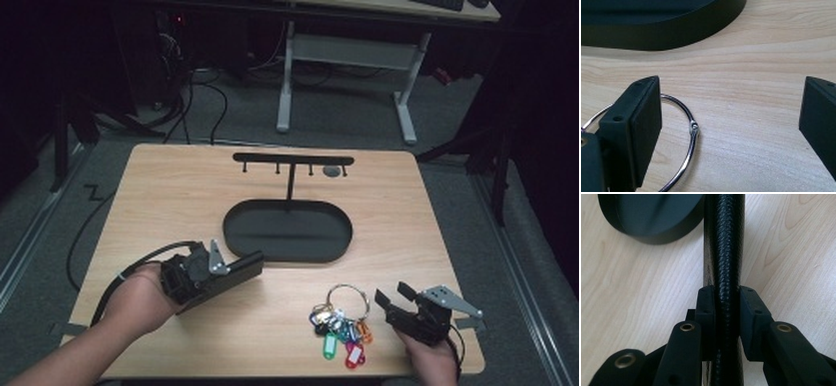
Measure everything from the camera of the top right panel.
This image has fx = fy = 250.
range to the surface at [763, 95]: 16.7 centimeters.
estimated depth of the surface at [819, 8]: 21.7 centimeters.
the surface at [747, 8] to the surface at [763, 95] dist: 11.6 centimeters.
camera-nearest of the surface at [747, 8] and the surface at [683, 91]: The surface at [683, 91].
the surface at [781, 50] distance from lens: 19.2 centimeters.
